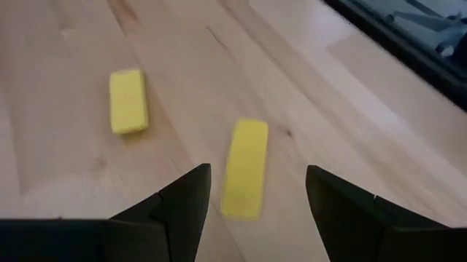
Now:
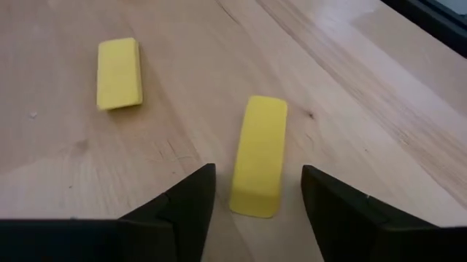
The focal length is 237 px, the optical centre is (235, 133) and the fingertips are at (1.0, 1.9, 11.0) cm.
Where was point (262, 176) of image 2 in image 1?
[246, 185]
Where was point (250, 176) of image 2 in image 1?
[238, 184]
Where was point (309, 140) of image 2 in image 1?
[287, 155]
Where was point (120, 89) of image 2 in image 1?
[130, 117]
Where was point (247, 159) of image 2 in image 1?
[235, 170]
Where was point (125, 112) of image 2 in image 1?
[135, 135]
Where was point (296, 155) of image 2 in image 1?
[276, 167]
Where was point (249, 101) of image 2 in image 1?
[237, 123]
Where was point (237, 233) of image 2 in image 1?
[228, 233]
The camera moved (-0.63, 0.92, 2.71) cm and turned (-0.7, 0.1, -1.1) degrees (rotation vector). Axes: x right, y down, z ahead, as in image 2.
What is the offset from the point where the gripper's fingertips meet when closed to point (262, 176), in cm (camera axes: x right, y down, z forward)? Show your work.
Match in image 1: (246, 185)
Lens distortion: small
With the camera's turn undone = (246, 185) rotated by (0.7, -0.1, 1.1) degrees = (245, 182)
Shift in x = 245 - 262 = -17 px
Pixels from centre = 245 - 235 = 10 px
Depth = (focal length * move right - pixels from centre * move ahead) / shift = (237 * (-0.63) - 10 * 2.71) / (-17) = (-149.31 - 27.1) / (-17) = -176.41 / (-17) = 10.4 cm
Right of the camera = (x - centre x) * depth / focal length = (262 - 235) * 10.4 / 237 = 1.2 cm
Down from the camera = (y - centre y) * depth / focal length = (176 - 133) * 10.4 / 237 = 1.9 cm
Offset = (right, down, depth) - fingertips = (1.2, 1.9, 10.4) - (1.0, 1.9, 11.0) = (0.2, 0.0, -0.6) cm
Is that point where the fingertips would close? yes
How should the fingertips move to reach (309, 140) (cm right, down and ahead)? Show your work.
Match in image 1: (287, 155)
Lens distortion: small
With the camera's turn undone = (287, 155) rotated by (0.7, -0.1, 1.1) degrees = (286, 153)
Shift in x = 286 - 309 = -23 px
Pixels from centre = 286 - 235 = 51 px
Depth = (focal length * move right - pixels from centre * move ahead) / shift = (237 * (-0.63) - 51 * 2.71) / (-23) = (-149.31 - 138.21) / (-23) = -287.52 / (-23) = 12.5 cm
Right of the camera = (x - centre x) * depth / focal length = (309 - 235) * 12.5 / 237 = 3.9 cm
Down from the camera = (y - centre y) * depth / focal length = (140 - 133) * 12.5 / 237 = 0.4 cm
Offset = (right, down, depth) - fingertips = (3.9, 0.4, 12.5) - (1.0, 1.9, 11.0) = (2.9, -1.5, 1.5) cm
Is that point where the fingertips would close? no
